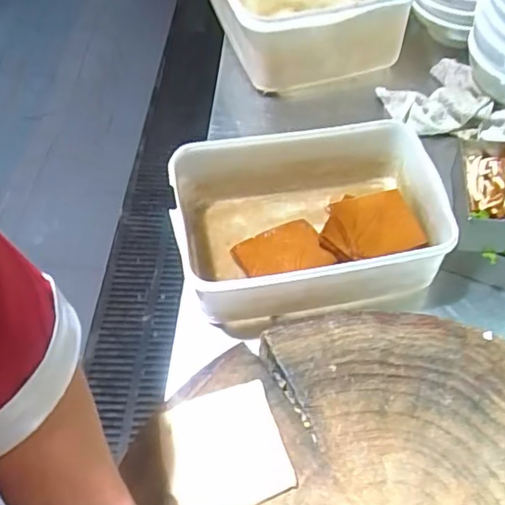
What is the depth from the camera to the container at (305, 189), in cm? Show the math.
Edges: (178, 250), (444, 185)
Physical span across the line of sight: about 31.8 cm
Apparent span = sqrt((444 - 178)^2 + (250 - 185)^2) = 274 px
Focal length: about 570 px
Depth = focal length * physical span / apparent span = 570 * 31.8 / 274 = 66.2 cm
